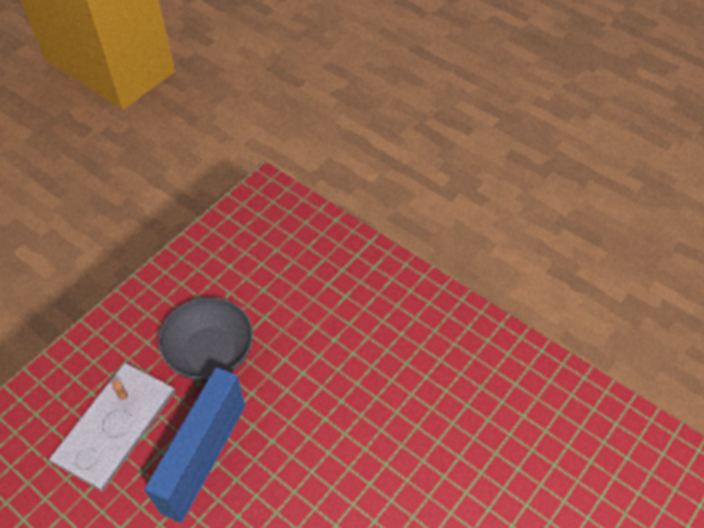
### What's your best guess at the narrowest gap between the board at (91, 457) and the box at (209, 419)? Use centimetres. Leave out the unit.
5.5

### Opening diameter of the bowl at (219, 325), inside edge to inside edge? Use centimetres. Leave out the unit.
10.1

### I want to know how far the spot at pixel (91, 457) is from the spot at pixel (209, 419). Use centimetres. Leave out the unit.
15.2

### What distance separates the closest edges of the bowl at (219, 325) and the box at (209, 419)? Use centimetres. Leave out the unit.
1.3

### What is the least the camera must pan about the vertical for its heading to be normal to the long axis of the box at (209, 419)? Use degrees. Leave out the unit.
67

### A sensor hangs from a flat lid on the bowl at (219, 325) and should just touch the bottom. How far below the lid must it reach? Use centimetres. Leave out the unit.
2.8

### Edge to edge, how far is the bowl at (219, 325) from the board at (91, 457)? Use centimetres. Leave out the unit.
1.7

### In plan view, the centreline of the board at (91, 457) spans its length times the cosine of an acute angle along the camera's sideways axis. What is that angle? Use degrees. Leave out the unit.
62

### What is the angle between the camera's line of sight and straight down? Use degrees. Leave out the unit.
36

